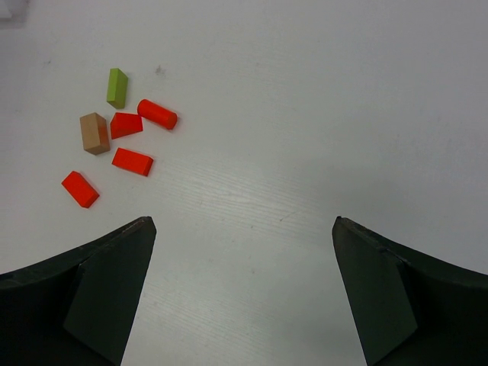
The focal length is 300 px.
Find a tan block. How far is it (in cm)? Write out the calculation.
Position in the image: (94, 123)
Endpoints: (91, 114), (97, 154)
Size in pixels = √((97 − 91)² + (154 − 114)²) = 40 px
Physical size ≈ 5.4 cm
Distance = focal length × physical size ÷ size in pixels = 300 × 5.4 ÷ 40 = 40.5 cm
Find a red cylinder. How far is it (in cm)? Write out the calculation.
Position in the image: (153, 112)
Endpoints: (138, 105), (176, 123)
Size in pixels = √((176 − 138)² + (123 − 105)²) = 42 px
Physical size ≈ 5.6 cm
Distance = focal length × physical size ÷ size in pixels = 300 × 5.6 ÷ 42 = 40.0 cm
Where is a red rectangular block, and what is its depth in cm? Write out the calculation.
Position in the image: (138, 163)
Endpoints: (129, 170), (135, 152)
Size in pixels = √((135 − 129)² + (170 − 152)²) = 19 px
Physical size ≈ 2.4 cm
Distance = focal length × physical size ÷ size in pixels = 300 × 2.4 ÷ 19 = 37.9 cm
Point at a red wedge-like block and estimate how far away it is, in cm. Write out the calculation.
Position in the image: (126, 123)
Endpoints: (110, 126), (141, 119)
Size in pixels = √((141 − 110)² + (126 − 119)²) = 32 px
Physical size ≈ 4.3 cm
Distance = focal length × physical size ÷ size in pixels = 300 × 4.3 ÷ 32 = 40.3 cm
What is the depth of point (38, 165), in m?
0.43
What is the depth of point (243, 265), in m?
0.35
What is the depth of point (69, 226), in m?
0.40
